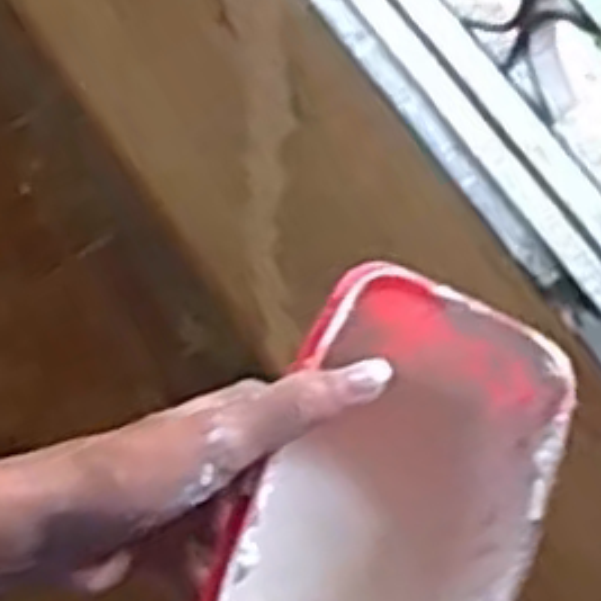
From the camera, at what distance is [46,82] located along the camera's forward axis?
1.649m

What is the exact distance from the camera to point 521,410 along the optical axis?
0.532 m

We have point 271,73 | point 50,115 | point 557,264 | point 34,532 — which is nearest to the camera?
point 34,532

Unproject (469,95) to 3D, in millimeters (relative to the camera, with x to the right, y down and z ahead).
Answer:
(99, -120, 779)

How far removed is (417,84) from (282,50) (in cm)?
15.2

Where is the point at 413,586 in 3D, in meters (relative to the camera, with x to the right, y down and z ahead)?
(0.043, 0.109, 0.522)

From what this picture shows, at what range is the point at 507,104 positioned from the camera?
2.601 feet

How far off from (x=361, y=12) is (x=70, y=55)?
0.648m

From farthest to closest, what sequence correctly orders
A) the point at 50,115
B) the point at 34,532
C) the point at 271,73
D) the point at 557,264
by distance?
the point at 50,115 → the point at 271,73 → the point at 557,264 → the point at 34,532

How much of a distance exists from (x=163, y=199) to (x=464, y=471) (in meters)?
0.824

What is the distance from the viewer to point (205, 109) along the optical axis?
4.022ft

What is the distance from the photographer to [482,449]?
53.3 cm

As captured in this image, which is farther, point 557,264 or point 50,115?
point 50,115

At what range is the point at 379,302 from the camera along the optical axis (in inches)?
20.33

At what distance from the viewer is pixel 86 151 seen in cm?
163.1

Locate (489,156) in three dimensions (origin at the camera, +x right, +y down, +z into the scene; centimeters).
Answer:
(10.9, -8.3, 77.0)

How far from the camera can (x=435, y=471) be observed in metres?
0.534

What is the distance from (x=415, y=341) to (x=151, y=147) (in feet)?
2.696

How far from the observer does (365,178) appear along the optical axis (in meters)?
1.084

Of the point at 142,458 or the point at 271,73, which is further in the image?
the point at 271,73

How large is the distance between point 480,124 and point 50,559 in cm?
41.1

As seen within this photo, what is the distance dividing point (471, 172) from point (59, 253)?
92.7 centimetres
